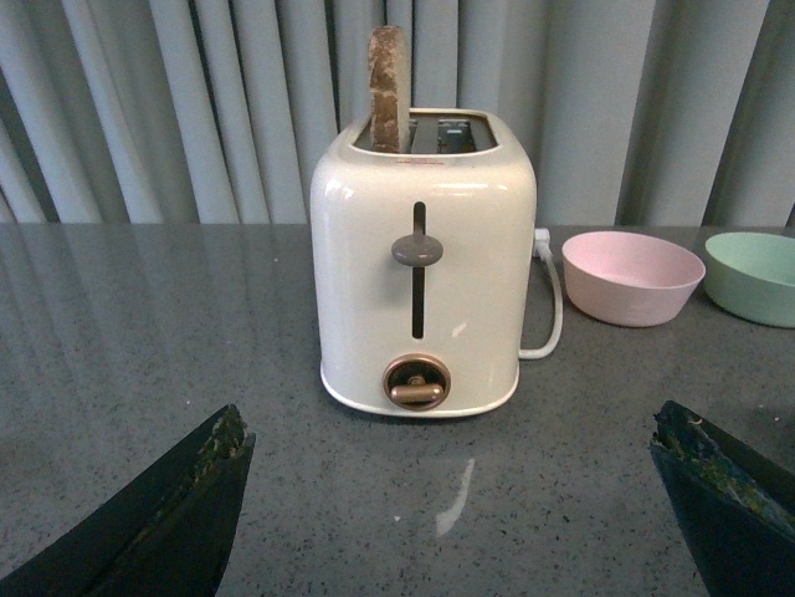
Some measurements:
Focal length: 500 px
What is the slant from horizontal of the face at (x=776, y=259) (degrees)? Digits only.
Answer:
69
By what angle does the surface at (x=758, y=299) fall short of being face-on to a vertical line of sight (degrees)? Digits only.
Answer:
74
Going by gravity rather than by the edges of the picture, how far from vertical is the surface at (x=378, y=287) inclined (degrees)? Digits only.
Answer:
1
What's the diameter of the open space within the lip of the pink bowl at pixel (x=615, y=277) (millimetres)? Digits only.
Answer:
111
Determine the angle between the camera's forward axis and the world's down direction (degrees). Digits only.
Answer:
61
